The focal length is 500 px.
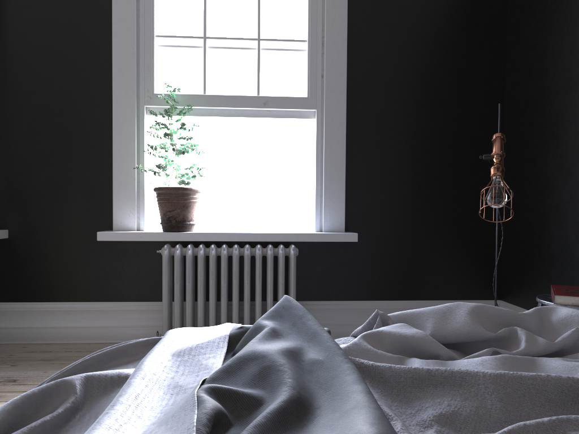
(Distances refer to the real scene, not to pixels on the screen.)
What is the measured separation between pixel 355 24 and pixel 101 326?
3.24 metres

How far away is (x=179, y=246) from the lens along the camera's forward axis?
150 inches

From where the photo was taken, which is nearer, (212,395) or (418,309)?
(212,395)

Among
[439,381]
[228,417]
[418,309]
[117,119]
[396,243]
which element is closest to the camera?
[228,417]

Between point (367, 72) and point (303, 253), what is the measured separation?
1.61 m

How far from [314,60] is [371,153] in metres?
0.89

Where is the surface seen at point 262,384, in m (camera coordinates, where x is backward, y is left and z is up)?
(-1.03, 0.06, -0.32)

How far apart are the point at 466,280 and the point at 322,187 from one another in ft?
4.89

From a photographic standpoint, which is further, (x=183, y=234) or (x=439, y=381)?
(x=183, y=234)

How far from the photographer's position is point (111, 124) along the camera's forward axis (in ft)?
13.3

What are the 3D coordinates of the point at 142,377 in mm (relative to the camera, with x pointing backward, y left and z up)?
(-1133, 332, -341)

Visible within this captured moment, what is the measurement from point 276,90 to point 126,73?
1.17m

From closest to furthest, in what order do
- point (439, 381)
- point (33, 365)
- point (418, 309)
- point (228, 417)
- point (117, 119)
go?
point (228, 417), point (439, 381), point (418, 309), point (33, 365), point (117, 119)

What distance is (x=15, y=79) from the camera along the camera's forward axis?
13.0 ft

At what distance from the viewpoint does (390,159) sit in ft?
13.8

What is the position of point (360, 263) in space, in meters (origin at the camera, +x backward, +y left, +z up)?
(-4.23, -0.60, -0.31)

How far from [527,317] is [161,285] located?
3.20 meters

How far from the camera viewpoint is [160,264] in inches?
162

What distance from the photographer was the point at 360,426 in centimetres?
80

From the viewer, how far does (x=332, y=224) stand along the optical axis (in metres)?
4.06

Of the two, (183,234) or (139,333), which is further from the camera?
(139,333)

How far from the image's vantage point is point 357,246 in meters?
4.22

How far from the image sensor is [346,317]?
4213 millimetres
